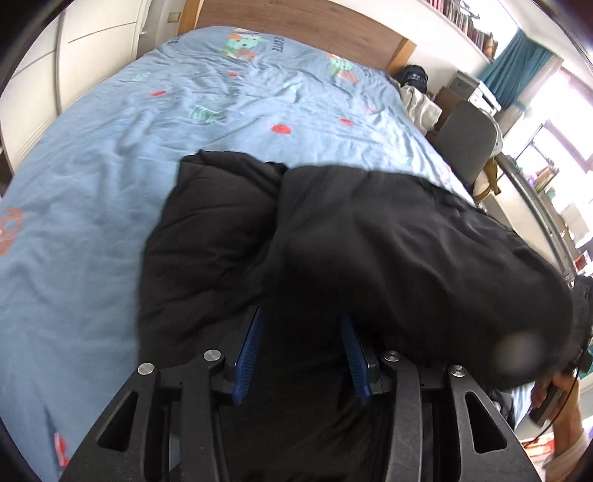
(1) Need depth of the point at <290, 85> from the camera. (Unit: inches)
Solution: about 25 in
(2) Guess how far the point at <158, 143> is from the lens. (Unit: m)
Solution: about 0.29 m
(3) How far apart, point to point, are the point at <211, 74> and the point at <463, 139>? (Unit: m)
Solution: about 1.37 m
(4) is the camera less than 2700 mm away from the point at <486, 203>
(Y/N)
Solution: Y
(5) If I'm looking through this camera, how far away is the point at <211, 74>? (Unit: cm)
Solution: about 53 cm
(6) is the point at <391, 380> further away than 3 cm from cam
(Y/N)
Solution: Y
